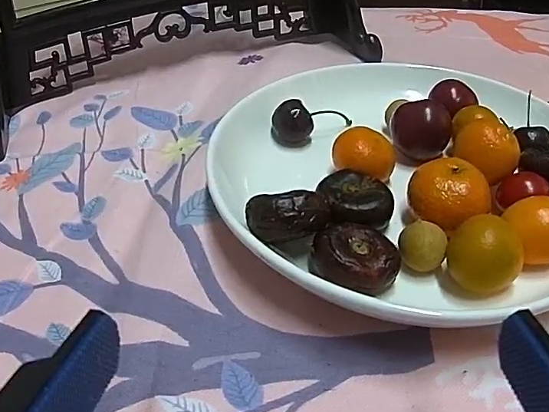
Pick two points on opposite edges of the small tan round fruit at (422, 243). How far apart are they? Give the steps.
Actual size ~ 2.4 cm
Edges: (416, 271), (428, 221)
Size in the image = sqrt((428 - 416)**2 + (271 - 221)**2) = 51 px
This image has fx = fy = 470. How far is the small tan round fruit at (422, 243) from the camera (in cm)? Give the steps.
Distance = focal length * actual size / size in the image = 470 * 2.4 / 51 = 22.1 cm
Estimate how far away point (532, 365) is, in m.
0.09
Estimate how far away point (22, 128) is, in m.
0.38
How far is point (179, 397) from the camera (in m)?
0.18
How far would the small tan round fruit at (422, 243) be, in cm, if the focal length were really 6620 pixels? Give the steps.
Distance = focal length * actual size / size in the image = 6620 * 2.4 / 51 = 311.5 cm
